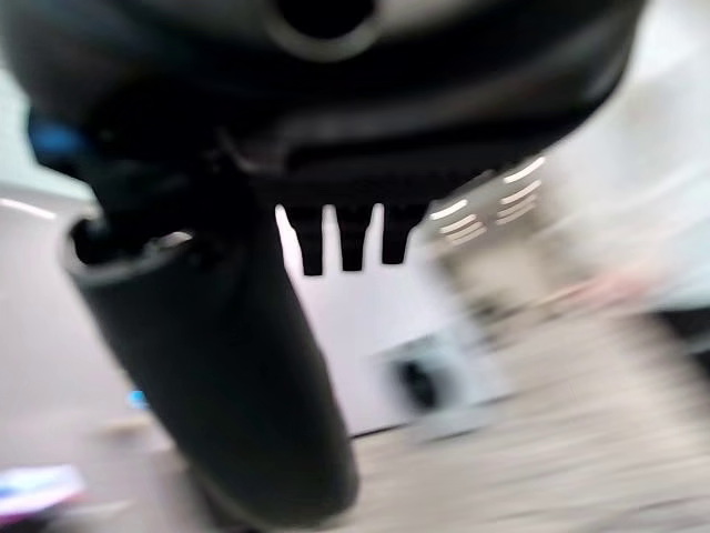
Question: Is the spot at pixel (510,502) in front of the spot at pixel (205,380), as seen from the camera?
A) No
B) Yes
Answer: A

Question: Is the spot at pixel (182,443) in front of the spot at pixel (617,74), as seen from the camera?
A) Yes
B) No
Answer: B

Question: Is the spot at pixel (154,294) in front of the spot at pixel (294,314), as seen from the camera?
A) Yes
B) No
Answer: A

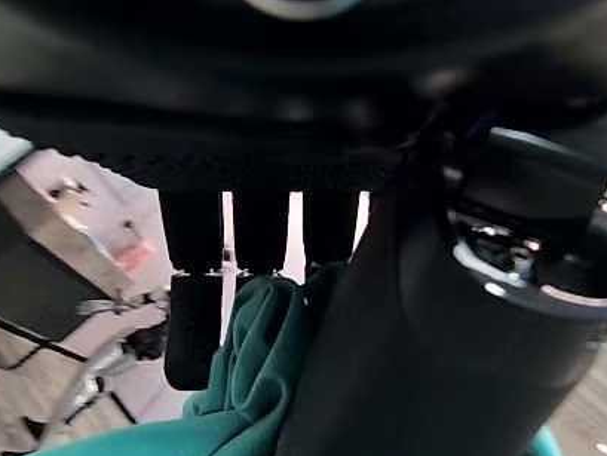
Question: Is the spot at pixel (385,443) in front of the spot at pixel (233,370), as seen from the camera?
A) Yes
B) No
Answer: A

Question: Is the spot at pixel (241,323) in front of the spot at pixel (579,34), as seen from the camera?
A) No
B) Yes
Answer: A

